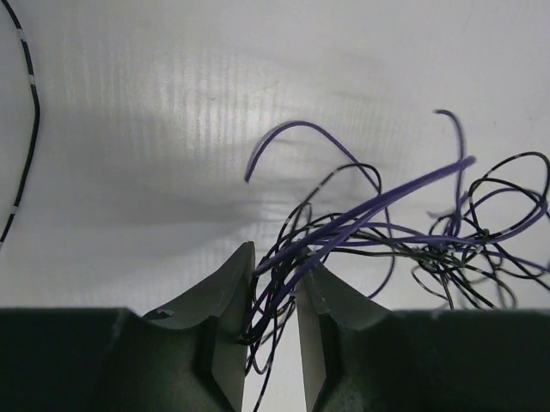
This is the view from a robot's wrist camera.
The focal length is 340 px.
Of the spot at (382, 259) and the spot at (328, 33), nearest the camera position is the spot at (328, 33).
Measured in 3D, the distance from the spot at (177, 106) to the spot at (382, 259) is 152mm.
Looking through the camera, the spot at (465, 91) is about 193mm away.
